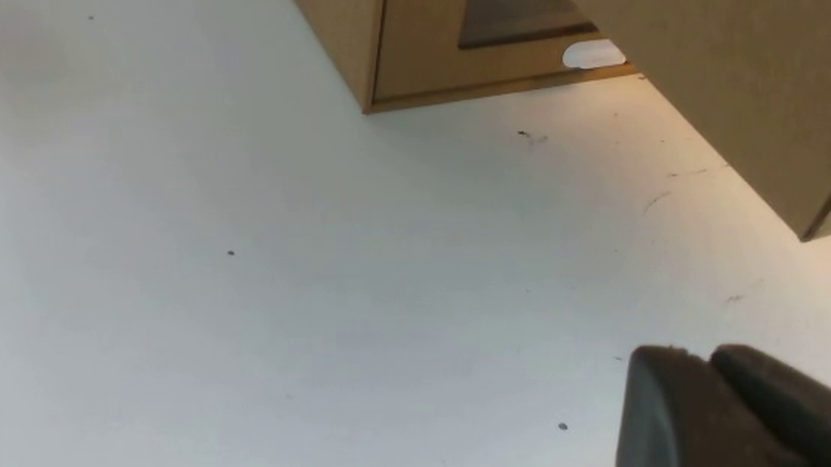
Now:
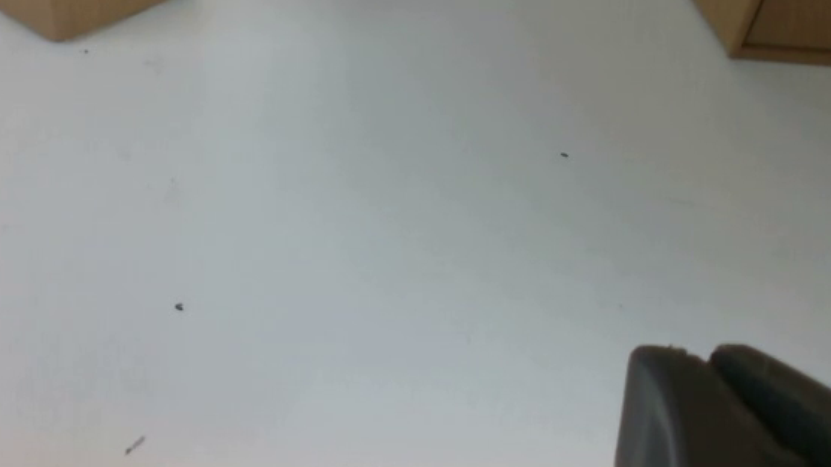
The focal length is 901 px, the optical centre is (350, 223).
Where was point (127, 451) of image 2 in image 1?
out of view
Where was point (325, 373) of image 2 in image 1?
out of view
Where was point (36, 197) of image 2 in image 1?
out of view
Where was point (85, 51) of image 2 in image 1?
out of view
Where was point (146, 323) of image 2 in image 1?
out of view
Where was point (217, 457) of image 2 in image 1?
out of view
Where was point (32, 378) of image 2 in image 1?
out of view
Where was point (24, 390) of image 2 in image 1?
out of view
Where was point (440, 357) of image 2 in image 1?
out of view
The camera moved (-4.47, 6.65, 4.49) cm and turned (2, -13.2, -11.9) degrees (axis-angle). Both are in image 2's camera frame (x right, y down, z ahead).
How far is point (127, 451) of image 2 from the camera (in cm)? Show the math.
Match in image 1: out of view, so can't triangulate
Estimated depth ≈ 22.1 cm
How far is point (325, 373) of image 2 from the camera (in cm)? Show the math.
Match in image 1: out of view, so can't triangulate
Estimated depth ≈ 24.3 cm
